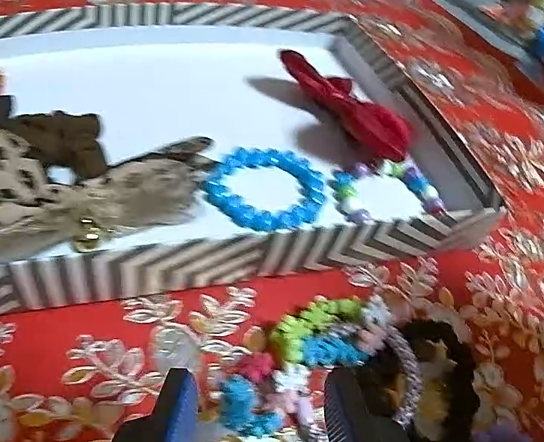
The spot at [286, 390] has a depth from the camera of 16.9 cm.
A string stretched from the spot at [209, 240] to the spot at [317, 196] would measure 9.1 cm.
In this image, the depth of the spot at [317, 196] is roughly 24.9 cm.
